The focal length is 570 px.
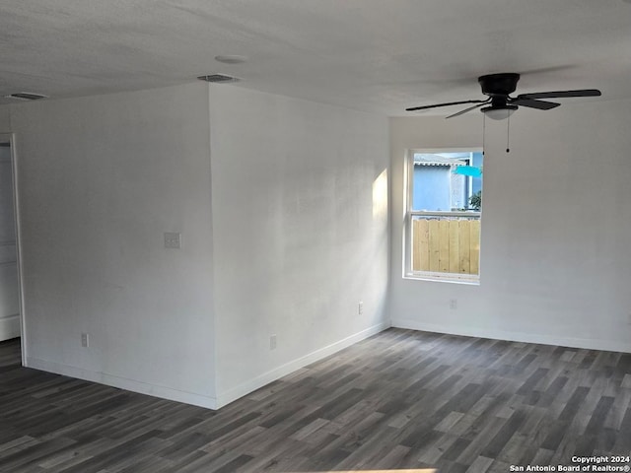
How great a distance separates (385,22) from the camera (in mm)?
2656

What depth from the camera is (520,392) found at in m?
4.56

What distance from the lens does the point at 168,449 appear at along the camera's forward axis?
3.59 meters

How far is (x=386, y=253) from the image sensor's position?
263 inches

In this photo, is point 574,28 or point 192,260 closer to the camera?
point 574,28

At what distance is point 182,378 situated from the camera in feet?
14.4

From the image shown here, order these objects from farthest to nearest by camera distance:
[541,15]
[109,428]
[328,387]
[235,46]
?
[328,387]
[109,428]
[235,46]
[541,15]

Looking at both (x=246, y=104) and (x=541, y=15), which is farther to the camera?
(x=246, y=104)

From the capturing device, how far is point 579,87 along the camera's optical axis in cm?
457

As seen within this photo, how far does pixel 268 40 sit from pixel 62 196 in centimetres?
286

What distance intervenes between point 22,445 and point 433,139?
4.86 metres

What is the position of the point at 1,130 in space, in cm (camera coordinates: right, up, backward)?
(-288, 97, -524)

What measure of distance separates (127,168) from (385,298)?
338 cm

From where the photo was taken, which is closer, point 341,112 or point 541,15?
point 541,15

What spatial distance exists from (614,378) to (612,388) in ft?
0.92

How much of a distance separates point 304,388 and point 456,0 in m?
3.31

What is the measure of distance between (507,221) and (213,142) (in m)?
3.45

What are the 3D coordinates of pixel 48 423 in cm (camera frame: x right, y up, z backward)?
(-189, -133, -405)

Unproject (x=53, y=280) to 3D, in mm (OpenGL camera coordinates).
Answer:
(-2329, -390, -5078)

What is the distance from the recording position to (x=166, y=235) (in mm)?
4375

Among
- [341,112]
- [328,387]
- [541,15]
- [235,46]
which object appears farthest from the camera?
[341,112]

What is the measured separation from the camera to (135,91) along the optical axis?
14.4ft

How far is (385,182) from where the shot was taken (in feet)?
21.6
